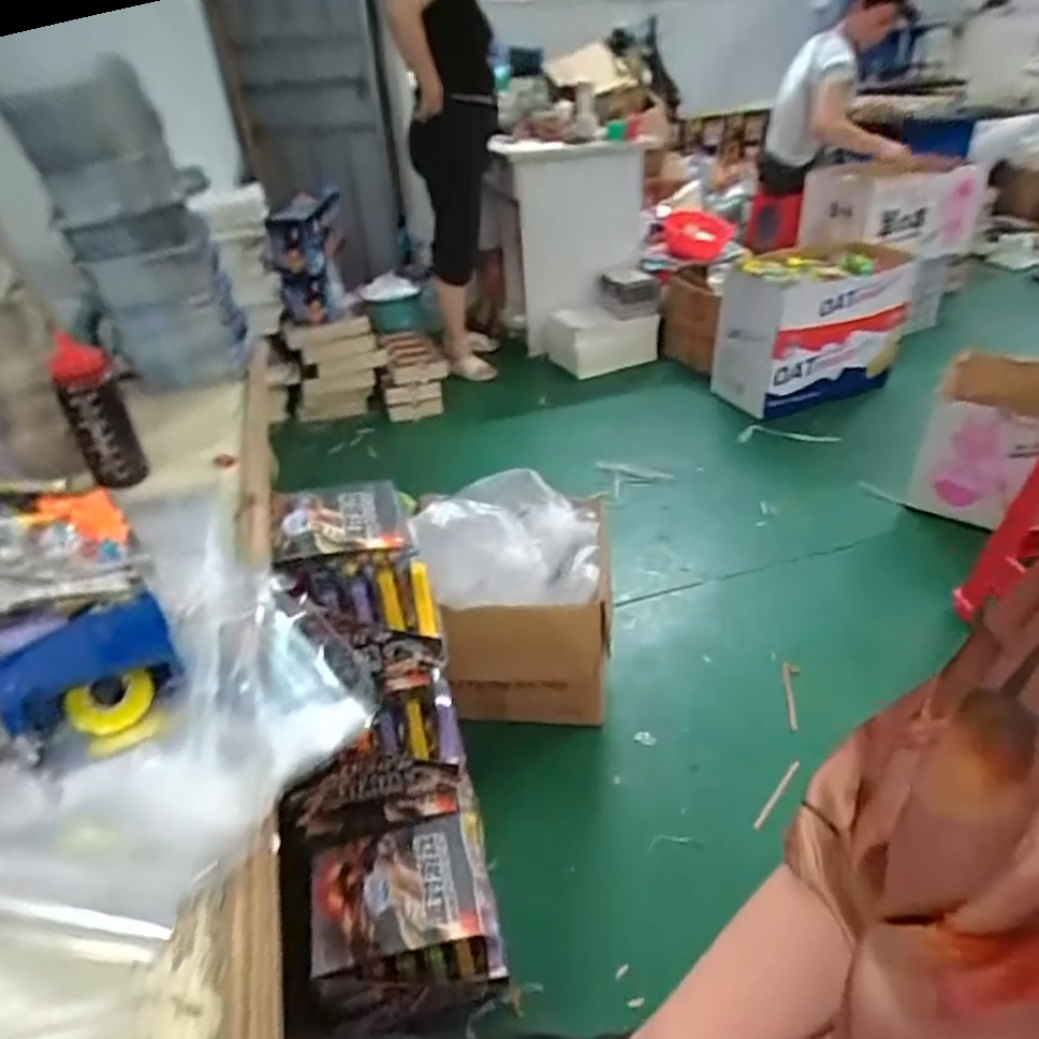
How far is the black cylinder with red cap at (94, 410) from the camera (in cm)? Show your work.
Endpoints: (66, 332), (125, 489)
Real size ≈ 20.2 cm
Apparent size = √((125 - 66)² + (489 - 332)²) = 168 px
Focal length ≈ 710 px
Distance = focal length × real size / apparent size = 710 × 20.2 / 168 = 85.4 cm
